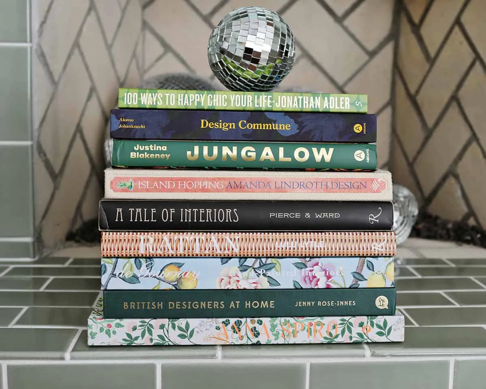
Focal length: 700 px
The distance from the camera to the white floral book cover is 670 mm.
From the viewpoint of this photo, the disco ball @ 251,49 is 736 mm away.
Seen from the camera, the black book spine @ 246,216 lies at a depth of 661 mm.
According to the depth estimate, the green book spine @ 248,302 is 671 mm from the camera.
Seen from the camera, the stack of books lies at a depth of 662 mm.
